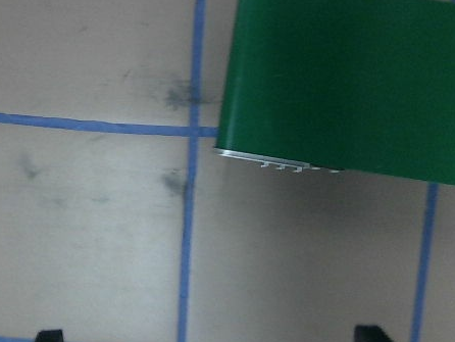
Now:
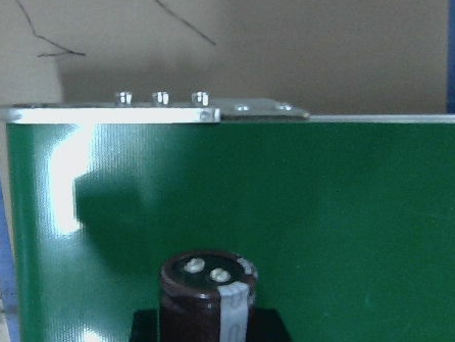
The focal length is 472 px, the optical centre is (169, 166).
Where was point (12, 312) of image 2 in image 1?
[194, 101]
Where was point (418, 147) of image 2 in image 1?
[428, 8]
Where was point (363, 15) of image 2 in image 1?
out of view
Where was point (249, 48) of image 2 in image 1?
out of view
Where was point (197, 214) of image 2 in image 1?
[323, 24]
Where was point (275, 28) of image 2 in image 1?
out of view
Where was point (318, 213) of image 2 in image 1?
[378, 33]
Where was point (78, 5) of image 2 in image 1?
out of view
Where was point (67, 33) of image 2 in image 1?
out of view
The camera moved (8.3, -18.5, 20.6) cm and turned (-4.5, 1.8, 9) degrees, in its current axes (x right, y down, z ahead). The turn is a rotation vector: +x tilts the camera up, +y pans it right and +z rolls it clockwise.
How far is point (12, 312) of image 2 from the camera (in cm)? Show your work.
In image 1: (194, 101)
Lens distortion: small
Corrected for the turn = (194, 101) rotated by (4.5, -1.8, -9) degrees = (166, 61)
Parallax in y = 61 - 312 = -251 px
Pixels from centre = 61 - 166 = -105 px
Depth = (focal length * move down - pixels from centre * move ahead) / parallax = (472 * (-18.5) - (-105) * 20.6) / (-251) = (-8732 - (-2163)) / (-251) = -6569 / (-251) = 26.2 cm
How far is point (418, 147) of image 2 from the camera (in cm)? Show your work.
In image 1: (428, 8)
Lens distortion: small
Corrected for the turn = (428, 8) rotated by (4.5, -1.8, -9) degrees = (386, -70)
Parallax in y = -70 - 147 = -217 px
Pixels from centre = -70 - 166 = -236 px
Depth = (focal length * move down - pixels from centre * move ahead) / parallax = (472 * (-18.5) - (-236) * 20.6) / (-217) = (-8732 - (-4861.6)) / (-217) = -3870.4 / (-217) = 17.8 cm
